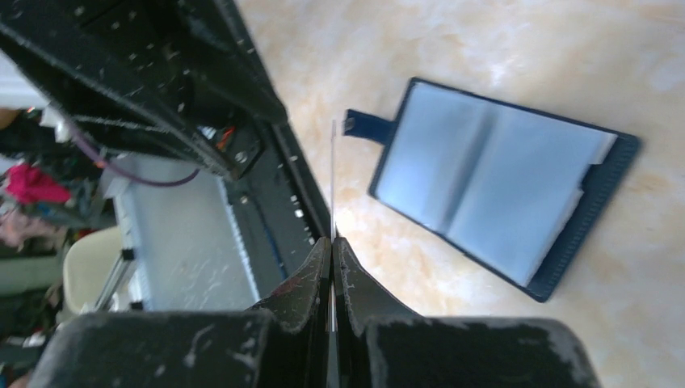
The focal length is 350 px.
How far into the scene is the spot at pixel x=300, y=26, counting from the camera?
15.1 inches
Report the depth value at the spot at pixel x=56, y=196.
103.4 inches
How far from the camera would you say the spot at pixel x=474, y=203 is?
9.2 inches
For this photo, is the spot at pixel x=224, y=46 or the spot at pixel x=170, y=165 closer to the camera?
the spot at pixel x=224, y=46
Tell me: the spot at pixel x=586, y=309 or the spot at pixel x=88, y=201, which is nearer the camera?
the spot at pixel x=586, y=309
